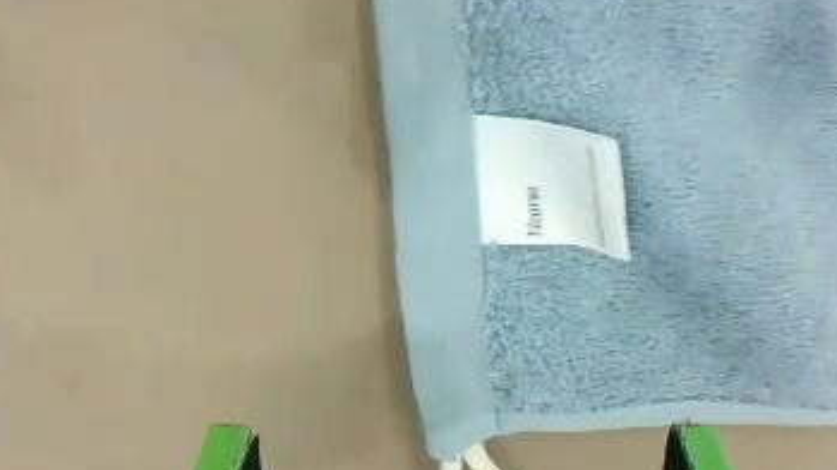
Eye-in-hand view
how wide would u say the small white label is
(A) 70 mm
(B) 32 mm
(B)
